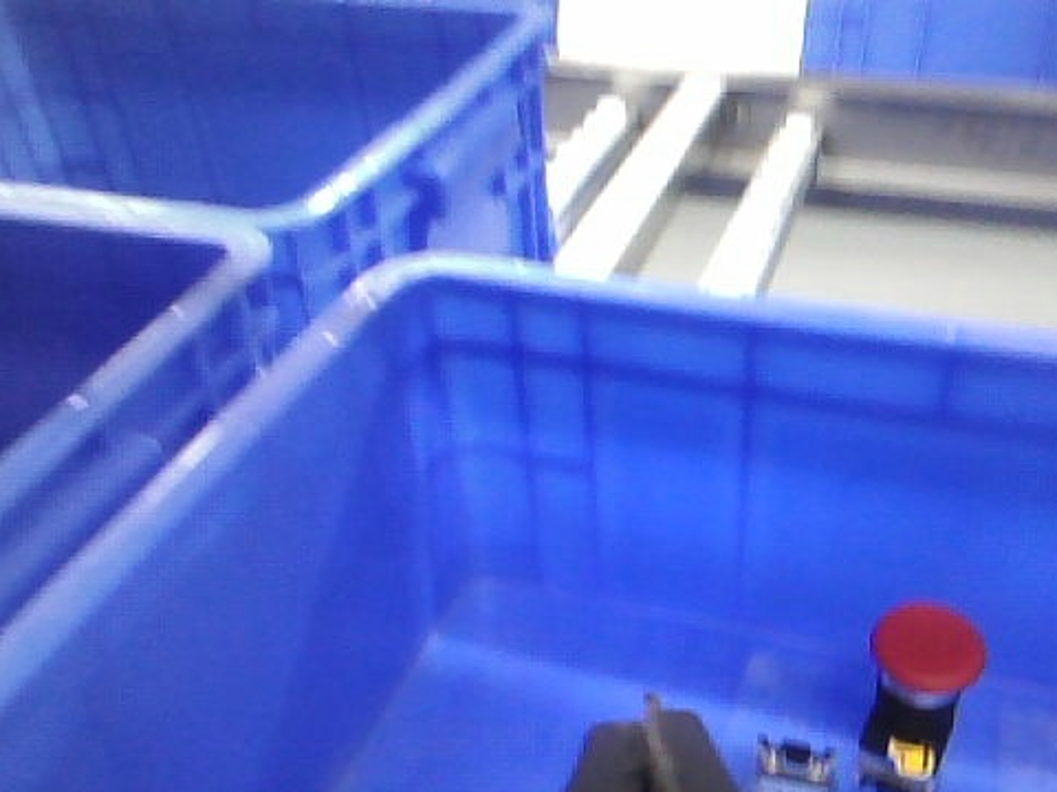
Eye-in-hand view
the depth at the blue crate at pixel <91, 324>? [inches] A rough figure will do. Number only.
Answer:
18
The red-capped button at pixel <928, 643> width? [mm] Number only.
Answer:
36
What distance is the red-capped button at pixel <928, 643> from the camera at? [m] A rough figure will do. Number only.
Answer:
0.36
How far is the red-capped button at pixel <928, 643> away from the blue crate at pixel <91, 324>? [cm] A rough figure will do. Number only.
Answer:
37
